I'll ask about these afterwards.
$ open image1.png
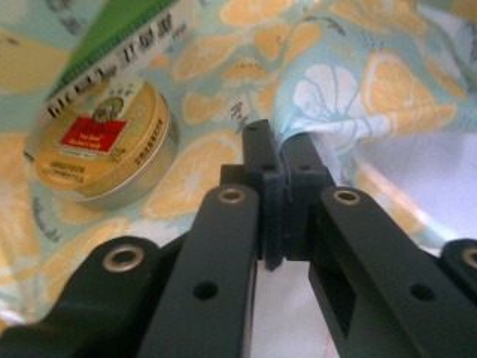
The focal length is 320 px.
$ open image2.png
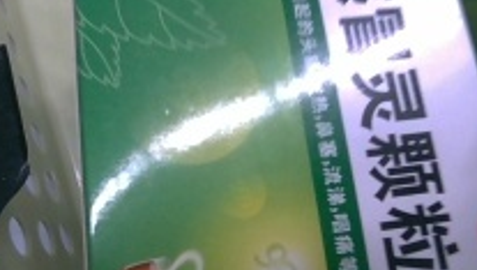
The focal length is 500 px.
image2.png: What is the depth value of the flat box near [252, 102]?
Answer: approx. 89 millimetres
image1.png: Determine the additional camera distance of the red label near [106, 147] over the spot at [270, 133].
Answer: approx. 77 millimetres
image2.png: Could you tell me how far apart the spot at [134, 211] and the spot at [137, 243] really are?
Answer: approx. 5 millimetres
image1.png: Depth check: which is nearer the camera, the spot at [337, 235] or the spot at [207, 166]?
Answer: the spot at [337, 235]
